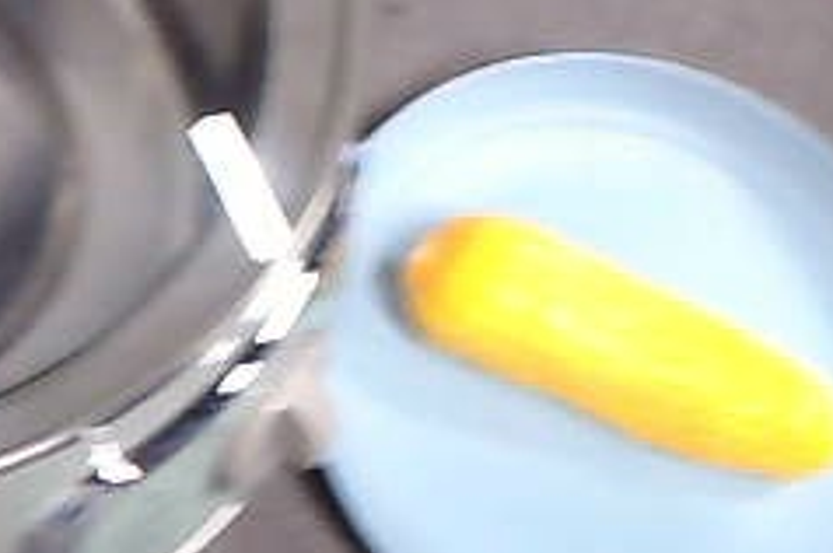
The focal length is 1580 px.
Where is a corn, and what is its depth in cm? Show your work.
Pixel: (509, 295)
Opposite edges: (598, 414), (661, 289)
Apparent span = sqrt((661 - 598)^2 + (414 - 289)^2) = 140 px
Actual span ≈ 3.9 cm
Depth = focal length * actual span / apparent span = 1580 * 3.9 / 140 = 44.0 cm
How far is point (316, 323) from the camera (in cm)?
33.2
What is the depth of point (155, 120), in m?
0.402
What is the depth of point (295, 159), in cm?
31.7
